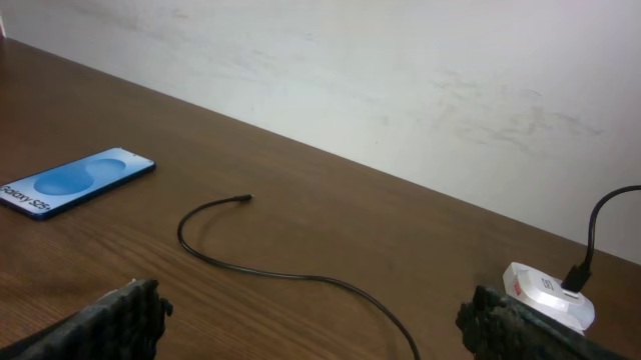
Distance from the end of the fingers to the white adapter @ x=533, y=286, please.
330 mm
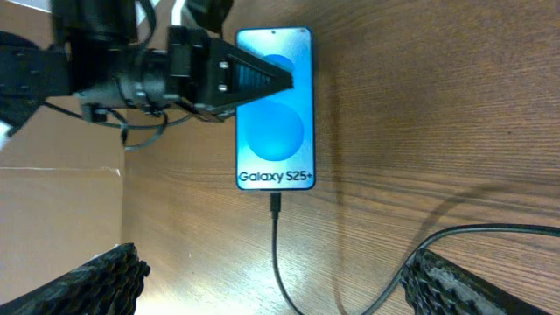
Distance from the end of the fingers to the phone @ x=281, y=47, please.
190 mm
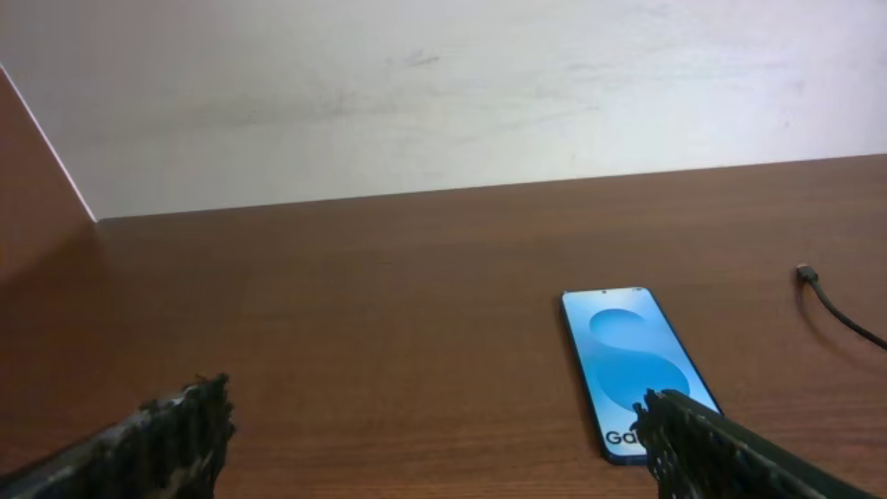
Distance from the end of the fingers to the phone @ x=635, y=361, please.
261 mm
